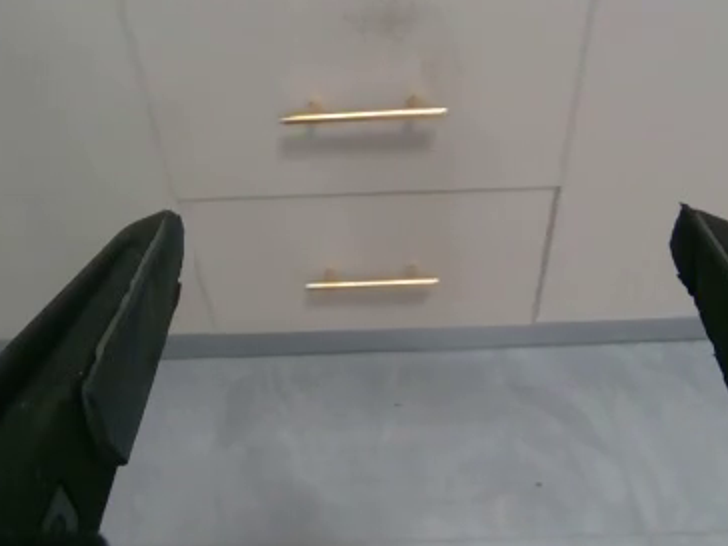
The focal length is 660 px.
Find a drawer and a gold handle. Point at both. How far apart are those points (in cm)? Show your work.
Drawer: at (469, 45), depth ≈ 58.3 cm
Gold handle: at (415, 113), depth ≈ 60.8 cm
Gap across the image ≈ 7.3 cm
Depth gap = 60.8 - 58.3 = 2.5 cm
Total distance = √(gap across the image² + depth gap²) = √(7.3² + 2.5²) = 7.7 cm
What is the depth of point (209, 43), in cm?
57.7
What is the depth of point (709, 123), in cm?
64.4
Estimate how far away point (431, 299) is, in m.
0.821
